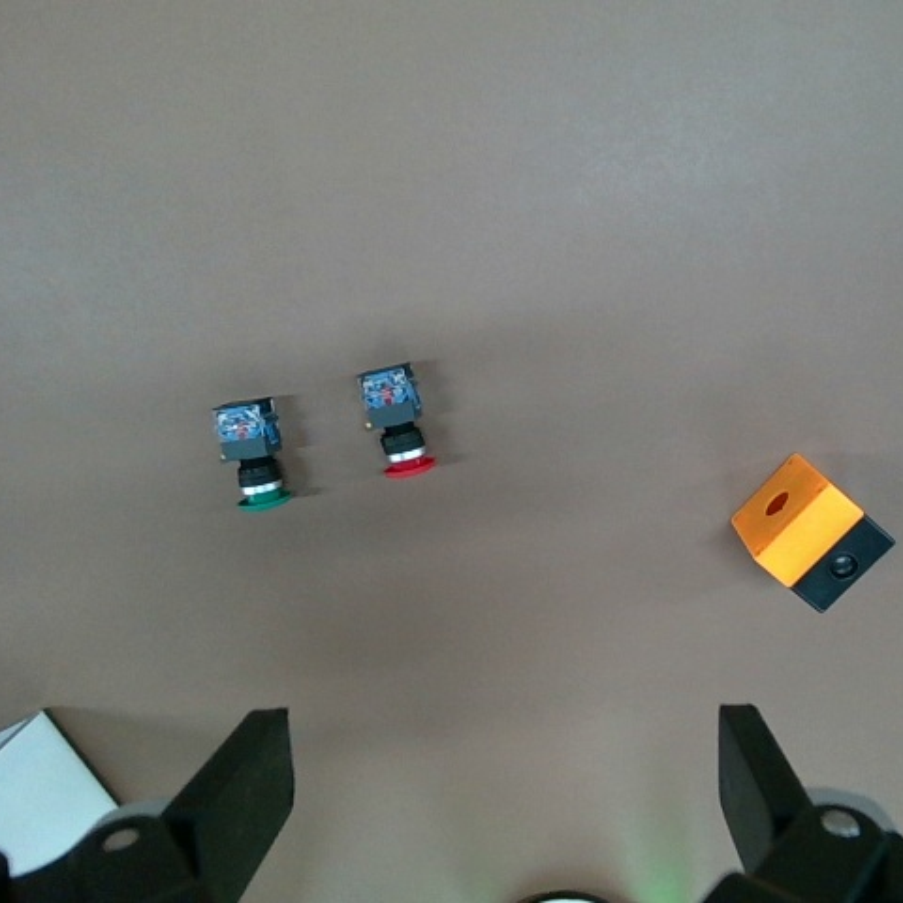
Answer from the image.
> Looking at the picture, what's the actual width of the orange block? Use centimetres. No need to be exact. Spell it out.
seven centimetres
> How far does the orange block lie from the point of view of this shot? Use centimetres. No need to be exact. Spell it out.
forty-eight centimetres
